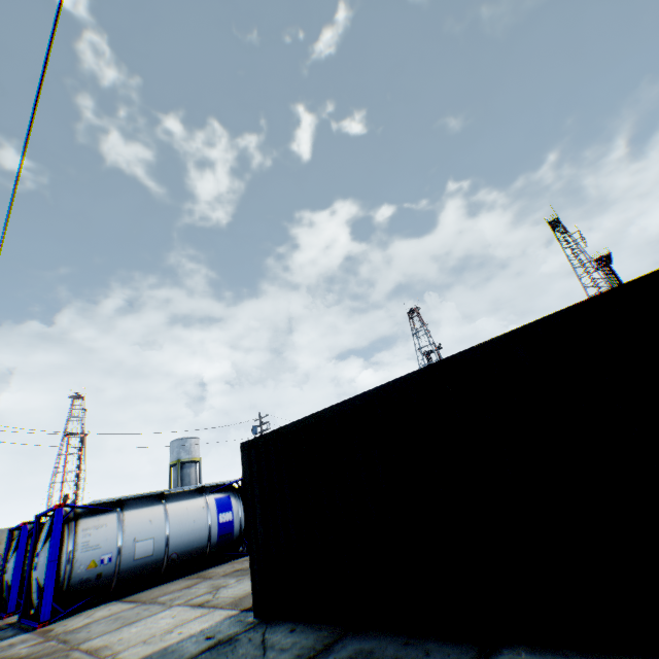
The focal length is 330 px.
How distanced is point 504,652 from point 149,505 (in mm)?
12618

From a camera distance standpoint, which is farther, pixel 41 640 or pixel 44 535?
pixel 44 535

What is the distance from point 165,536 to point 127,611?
330 cm

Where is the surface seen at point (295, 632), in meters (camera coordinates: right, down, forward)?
(-0.50, 4.43, 4.82)

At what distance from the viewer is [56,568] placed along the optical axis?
9.52 meters

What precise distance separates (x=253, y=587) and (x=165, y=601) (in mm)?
4621

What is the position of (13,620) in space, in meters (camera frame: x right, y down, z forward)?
(-10.41, 9.59, 10.87)

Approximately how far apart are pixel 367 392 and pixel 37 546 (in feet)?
42.7

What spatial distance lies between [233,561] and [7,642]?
644 centimetres

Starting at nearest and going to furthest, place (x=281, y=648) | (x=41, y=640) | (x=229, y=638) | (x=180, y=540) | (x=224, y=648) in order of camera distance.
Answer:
(x=281, y=648) → (x=224, y=648) → (x=229, y=638) → (x=41, y=640) → (x=180, y=540)

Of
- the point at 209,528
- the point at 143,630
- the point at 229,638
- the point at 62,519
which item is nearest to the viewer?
the point at 229,638

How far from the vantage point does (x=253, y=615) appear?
588 centimetres

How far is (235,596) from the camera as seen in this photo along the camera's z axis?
7.57 m

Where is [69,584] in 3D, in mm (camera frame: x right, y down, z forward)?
(-7638, 7487, 9680)

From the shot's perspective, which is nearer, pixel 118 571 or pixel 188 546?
pixel 118 571

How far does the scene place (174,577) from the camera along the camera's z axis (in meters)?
12.3

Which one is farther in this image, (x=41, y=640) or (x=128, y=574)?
(x=128, y=574)

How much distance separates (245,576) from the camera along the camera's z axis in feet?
31.5

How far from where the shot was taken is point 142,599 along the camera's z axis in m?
9.53

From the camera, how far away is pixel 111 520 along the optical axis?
11023mm

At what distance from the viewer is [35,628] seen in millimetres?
8922

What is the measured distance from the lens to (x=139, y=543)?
11180mm

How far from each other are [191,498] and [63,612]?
4508mm
